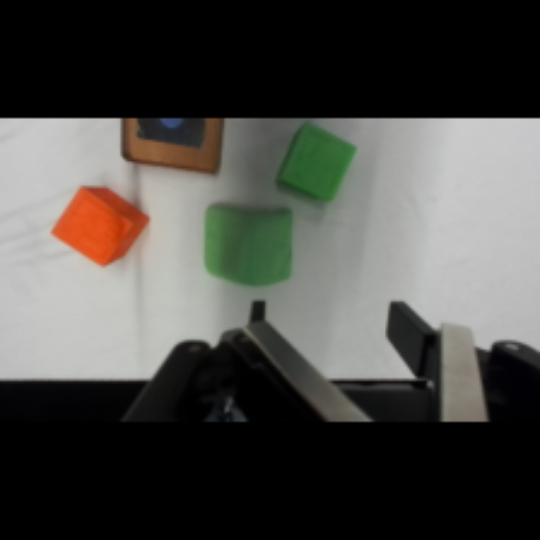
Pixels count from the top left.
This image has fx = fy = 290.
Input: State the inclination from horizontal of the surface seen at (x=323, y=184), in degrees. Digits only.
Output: 1
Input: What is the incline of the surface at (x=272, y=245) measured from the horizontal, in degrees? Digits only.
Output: 35
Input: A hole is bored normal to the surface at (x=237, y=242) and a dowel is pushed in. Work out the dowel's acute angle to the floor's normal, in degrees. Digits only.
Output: 25
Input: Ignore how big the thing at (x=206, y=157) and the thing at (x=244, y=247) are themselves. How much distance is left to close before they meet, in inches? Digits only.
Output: 1.3
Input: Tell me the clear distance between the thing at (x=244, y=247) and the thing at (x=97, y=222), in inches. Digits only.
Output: 2.3
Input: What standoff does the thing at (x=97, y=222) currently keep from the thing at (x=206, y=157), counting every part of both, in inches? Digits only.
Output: 1.5
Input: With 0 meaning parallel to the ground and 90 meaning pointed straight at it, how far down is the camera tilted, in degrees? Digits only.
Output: 75
